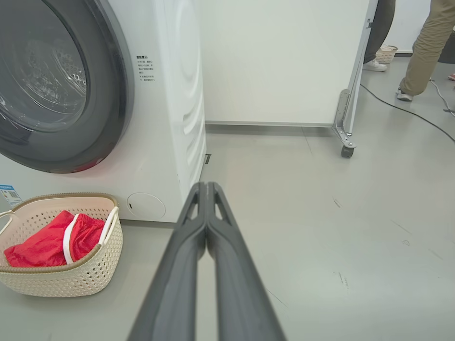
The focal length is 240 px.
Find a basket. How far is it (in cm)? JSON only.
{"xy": [78, 279], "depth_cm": 46.3}
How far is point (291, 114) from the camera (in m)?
0.99
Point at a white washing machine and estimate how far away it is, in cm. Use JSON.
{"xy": [65, 71], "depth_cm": 47.1}
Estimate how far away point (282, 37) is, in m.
0.82
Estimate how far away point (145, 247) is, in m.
0.63
